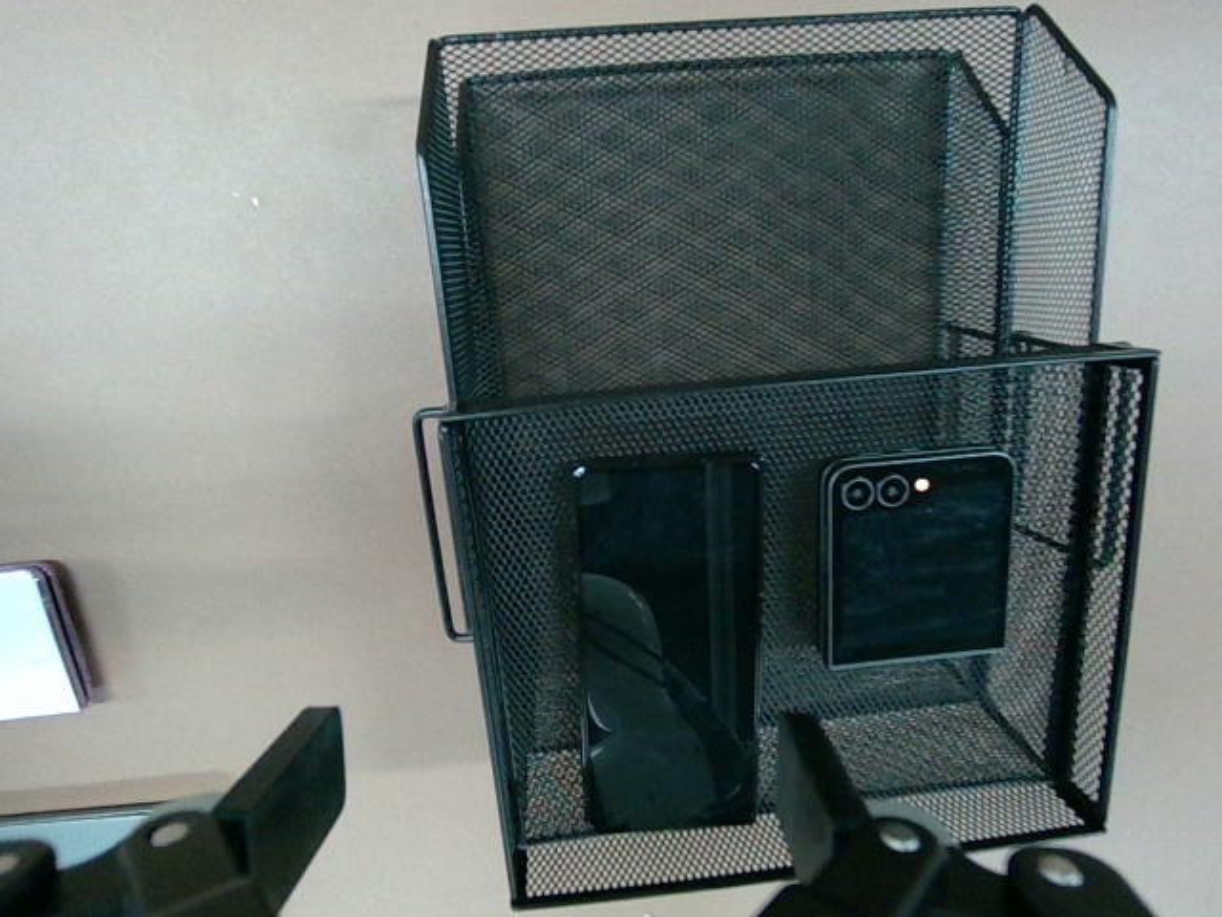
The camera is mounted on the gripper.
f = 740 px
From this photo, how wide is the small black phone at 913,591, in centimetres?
7 cm
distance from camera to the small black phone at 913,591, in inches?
11 in
